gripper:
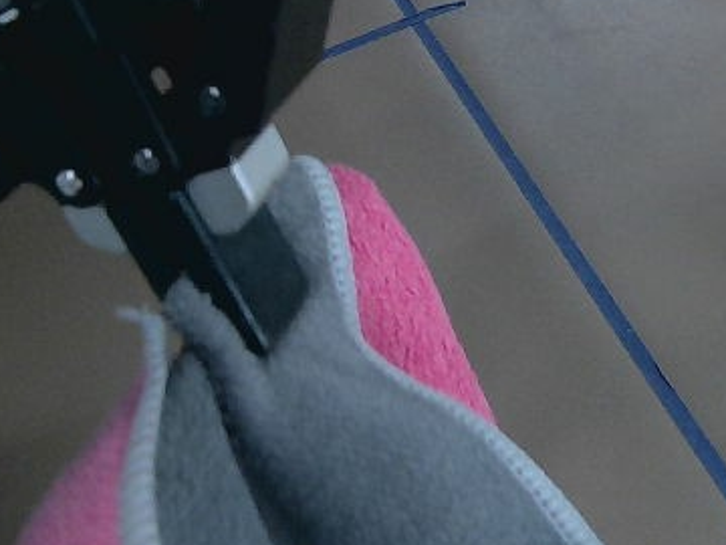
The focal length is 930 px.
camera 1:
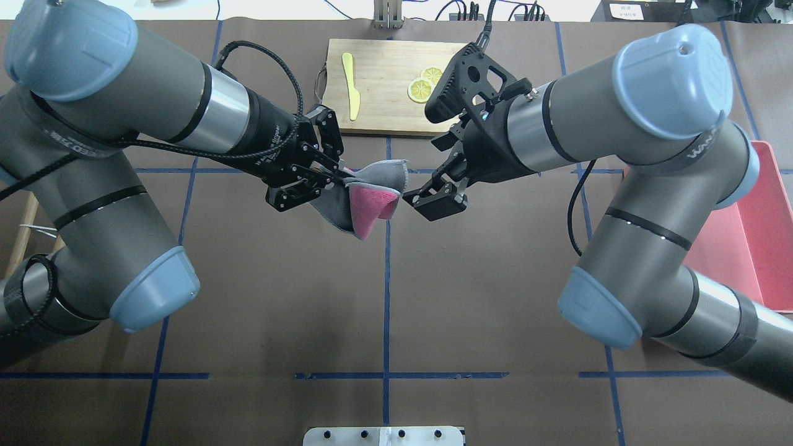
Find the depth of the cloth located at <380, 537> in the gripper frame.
17.6 cm from the camera.
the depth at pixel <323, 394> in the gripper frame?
Pixel <323, 394> in the gripper frame sits about 18.5 cm away.
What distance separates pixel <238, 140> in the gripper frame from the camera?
Estimated at 16.3 cm.
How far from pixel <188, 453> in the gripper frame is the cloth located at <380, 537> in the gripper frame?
Best guess: 3.9 cm.
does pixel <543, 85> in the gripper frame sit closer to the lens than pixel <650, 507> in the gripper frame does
no
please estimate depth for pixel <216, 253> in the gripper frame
About 18.2 cm.
